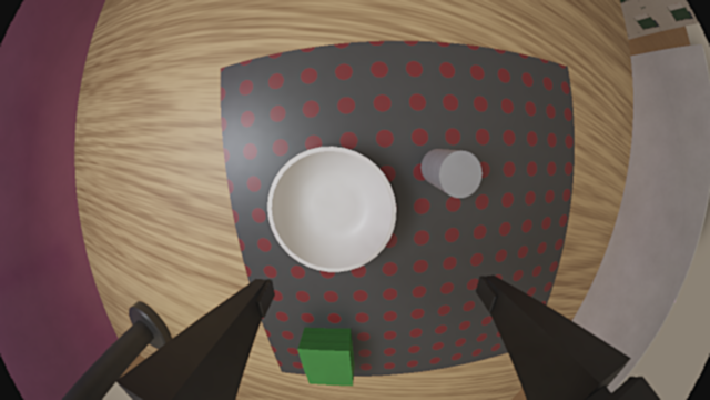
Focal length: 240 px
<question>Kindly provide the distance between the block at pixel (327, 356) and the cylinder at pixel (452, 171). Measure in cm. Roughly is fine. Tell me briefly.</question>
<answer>approx 20 centimetres</answer>
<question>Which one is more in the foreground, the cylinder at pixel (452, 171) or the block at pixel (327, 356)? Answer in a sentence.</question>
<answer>The cylinder sits closer.</answer>
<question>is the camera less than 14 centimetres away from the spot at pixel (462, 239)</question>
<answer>no</answer>
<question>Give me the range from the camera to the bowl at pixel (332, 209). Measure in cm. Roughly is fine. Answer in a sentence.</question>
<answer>The camera is 20 centimetres from the bowl at pixel (332, 209).</answer>
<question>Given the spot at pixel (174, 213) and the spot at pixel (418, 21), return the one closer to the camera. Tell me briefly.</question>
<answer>Looks like the spot at pixel (418, 21).</answer>
